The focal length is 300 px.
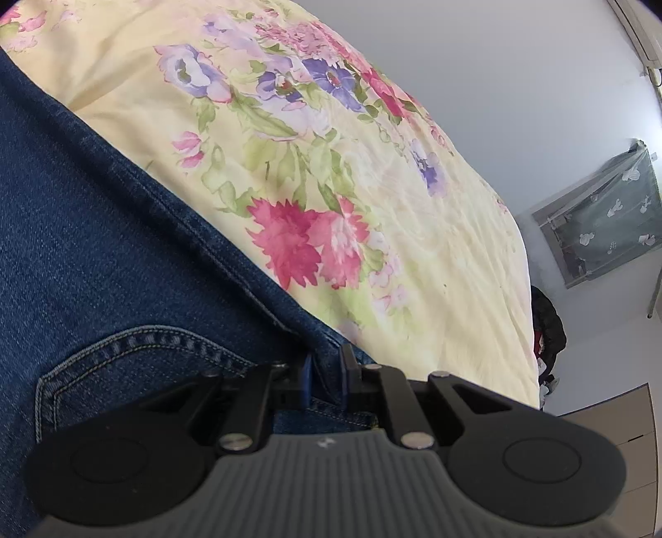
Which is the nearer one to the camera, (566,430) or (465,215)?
(566,430)

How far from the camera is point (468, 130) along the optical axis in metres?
1.44

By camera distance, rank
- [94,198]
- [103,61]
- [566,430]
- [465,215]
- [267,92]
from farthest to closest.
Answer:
[465,215]
[267,92]
[103,61]
[94,198]
[566,430]

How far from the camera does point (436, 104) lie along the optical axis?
1.40 meters

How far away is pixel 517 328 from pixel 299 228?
0.38 m

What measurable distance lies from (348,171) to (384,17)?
155.1 centimetres

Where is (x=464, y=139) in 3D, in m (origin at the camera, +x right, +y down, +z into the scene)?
(0.761, -0.772, 1.482)

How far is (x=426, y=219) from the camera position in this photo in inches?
12.62

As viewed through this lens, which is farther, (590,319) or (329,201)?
(590,319)

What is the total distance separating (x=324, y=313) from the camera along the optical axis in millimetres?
189

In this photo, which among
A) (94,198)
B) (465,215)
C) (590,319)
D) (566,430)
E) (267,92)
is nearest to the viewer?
(566,430)

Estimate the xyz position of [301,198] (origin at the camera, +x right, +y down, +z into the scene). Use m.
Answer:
(-0.018, -0.055, 0.208)

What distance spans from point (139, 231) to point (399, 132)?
39.2 centimetres

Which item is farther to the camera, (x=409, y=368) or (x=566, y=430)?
(x=409, y=368)

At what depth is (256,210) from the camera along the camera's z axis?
18.7 cm

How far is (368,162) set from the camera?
289 millimetres

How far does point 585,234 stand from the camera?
154.1cm

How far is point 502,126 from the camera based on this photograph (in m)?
1.35

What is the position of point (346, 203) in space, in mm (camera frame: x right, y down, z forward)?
(15, -58, 235)

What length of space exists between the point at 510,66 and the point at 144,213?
5.810 ft

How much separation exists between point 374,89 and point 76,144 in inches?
18.11

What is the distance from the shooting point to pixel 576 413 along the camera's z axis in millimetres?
1802
